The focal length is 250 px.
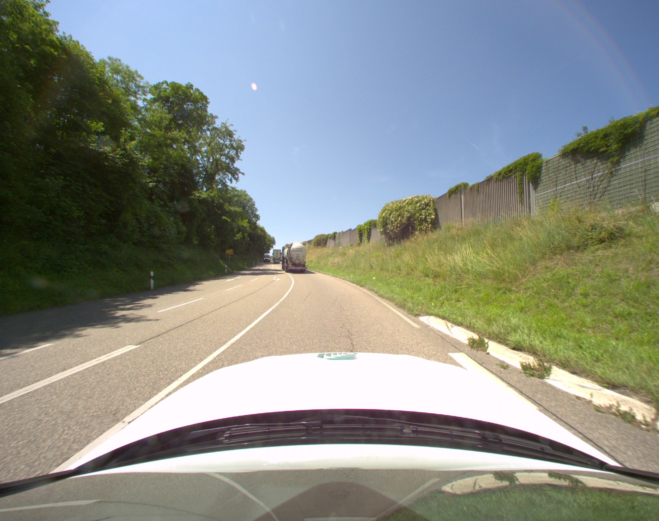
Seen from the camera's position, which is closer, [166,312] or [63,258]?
[166,312]

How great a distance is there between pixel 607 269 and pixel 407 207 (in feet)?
51.4

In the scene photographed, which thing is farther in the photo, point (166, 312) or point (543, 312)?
point (166, 312)

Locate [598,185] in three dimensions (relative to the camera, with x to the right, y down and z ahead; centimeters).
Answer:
(1021, -280, 952)

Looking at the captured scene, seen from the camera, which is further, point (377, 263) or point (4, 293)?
point (377, 263)

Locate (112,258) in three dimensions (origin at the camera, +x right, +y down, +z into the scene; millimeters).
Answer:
(-12512, -40, 13916)

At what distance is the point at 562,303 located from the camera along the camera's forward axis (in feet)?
18.8

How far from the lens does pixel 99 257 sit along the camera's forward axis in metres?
13.3

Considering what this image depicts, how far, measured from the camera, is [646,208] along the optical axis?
777 centimetres

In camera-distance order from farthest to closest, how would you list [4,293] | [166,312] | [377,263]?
[377,263] → [4,293] → [166,312]

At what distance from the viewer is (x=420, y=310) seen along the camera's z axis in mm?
6807

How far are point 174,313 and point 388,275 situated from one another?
1236 cm

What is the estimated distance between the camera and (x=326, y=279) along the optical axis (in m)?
20.1

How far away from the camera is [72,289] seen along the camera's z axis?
10.4 meters

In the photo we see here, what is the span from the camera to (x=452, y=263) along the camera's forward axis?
10187 mm

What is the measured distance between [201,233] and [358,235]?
23.1m

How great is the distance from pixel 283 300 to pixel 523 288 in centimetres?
773

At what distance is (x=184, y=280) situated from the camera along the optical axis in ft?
60.9

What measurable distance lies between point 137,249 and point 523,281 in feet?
73.8

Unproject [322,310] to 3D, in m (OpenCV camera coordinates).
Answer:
(-0.34, 1.54, 7.51)

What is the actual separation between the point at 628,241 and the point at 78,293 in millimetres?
19352

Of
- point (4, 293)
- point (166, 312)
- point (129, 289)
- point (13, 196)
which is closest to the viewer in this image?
point (166, 312)

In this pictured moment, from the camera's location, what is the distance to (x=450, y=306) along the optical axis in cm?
629
